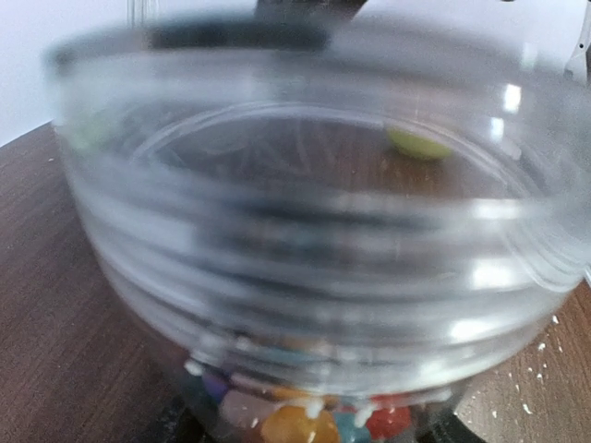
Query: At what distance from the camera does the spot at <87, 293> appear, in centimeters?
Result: I'd estimate 13.9 centimeters.
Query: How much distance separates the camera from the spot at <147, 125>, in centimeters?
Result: 13.0 centimeters or so.
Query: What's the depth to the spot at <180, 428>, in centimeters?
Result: About 6.5 centimeters from the camera.
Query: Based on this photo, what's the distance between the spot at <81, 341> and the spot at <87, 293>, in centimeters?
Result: Approximately 3.2 centimeters.
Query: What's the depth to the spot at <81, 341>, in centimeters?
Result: The spot at <81, 341> sits about 11.6 centimeters away.
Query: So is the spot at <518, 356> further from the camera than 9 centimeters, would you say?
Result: Yes
